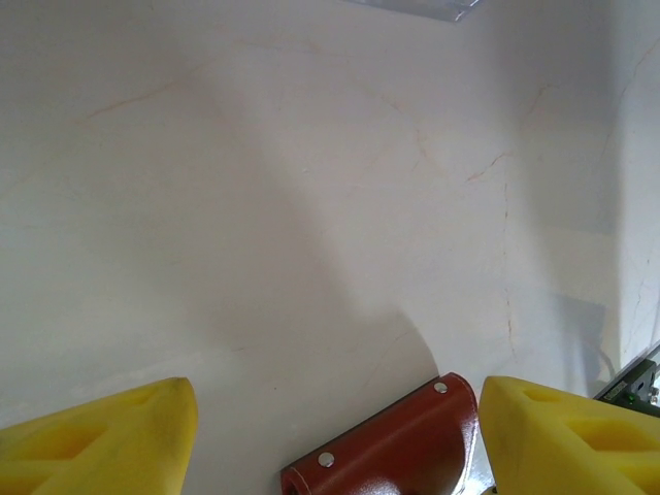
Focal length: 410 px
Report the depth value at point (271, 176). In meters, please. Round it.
That's 0.14 m.
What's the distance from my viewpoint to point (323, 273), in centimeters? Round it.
The depth is 16 cm.
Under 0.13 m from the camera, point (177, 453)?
yes
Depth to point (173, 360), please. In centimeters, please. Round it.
Around 13 cm.
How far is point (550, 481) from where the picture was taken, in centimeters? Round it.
Its depth is about 7 cm.
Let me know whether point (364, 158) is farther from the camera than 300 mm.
no
